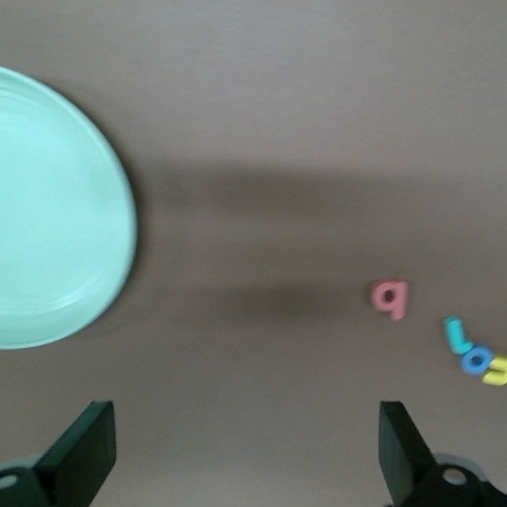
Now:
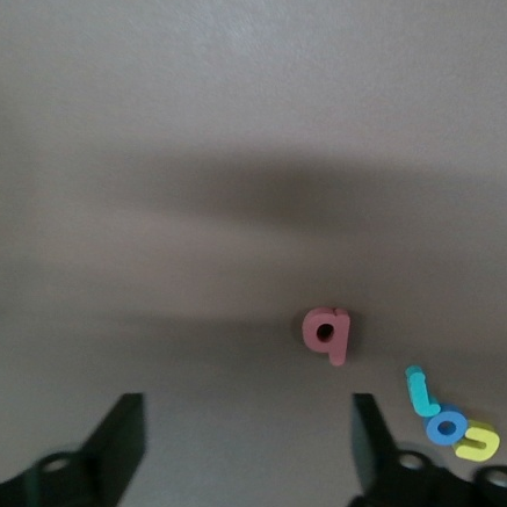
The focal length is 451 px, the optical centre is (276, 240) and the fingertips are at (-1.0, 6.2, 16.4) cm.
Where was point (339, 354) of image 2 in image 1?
[399, 311]
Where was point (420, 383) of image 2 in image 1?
[456, 328]
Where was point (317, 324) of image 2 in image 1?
[382, 291]
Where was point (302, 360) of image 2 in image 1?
[372, 318]
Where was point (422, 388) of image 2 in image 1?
[457, 332]
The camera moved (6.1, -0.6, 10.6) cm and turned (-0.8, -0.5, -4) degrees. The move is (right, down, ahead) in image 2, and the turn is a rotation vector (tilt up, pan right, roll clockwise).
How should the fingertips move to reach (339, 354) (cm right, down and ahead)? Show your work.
In image 1: (399, 311)
Lens distortion: small
With the camera's turn undone = (399, 311) rotated by (0.8, 0.5, 4) degrees = (398, 313)
Parallax in x = 398 - 339 = 59 px
Pixels from centre = 398 - 276 = 122 px
Depth = (focal length × move right - pixels from centre × move ahead) / parallax = (451 × 6.1 - 122 × 10.6) / 59 = (2751.1 - 1293.2) / 59 = 1457.9 / 59 = 24.7 cm
Right of the camera = (x - centre x) × depth / focal length = (339 - 276) × 24.7 / 451 = 3.5 cm
Down from the camera = (y - centre y) × depth / focal length = (354 - 240) × 24.7 / 451 = 6.2 cm
Offset = (right, down, depth) - fingertips = (3.5, 6.2, 24.7) - (-1.0, 6.2, 16.4) = (4.5, 0.0, 8.3) cm
Between the fingers? no
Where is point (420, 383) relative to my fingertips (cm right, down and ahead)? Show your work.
In image 1: (456, 328)
Lens distortion: small
With the camera's turn undone = (456, 328) rotated by (0.8, 0.5, 4) degrees = (454, 334)
Parallax in y = 334 - 383 = -49 px
Pixels from centre = 334 - 240 = 94 px
Depth = (focal length × move down - pixels from centre × move ahead) / parallax = (451 × (-0.6) - 94 × 10.6) / (-49) = (-270.6 - 996.4) / (-49) = -1267 / (-49) = 25.9 cm
Right of the camera = (x - centre x) × depth / focal length = (420 - 276) × 25.9 / 451 = 8.3 cm
Down from the camera = (y - centre y) × depth / focal length = (383 - 240) × 25.9 / 451 = 8.2 cm
Offset = (right, down, depth) - fingertips = (8.3, 8.2, 25.9) - (-1.0, 6.2, 16.4) = (9.3, 2.0, 9.5) cm
Between the fingers? no
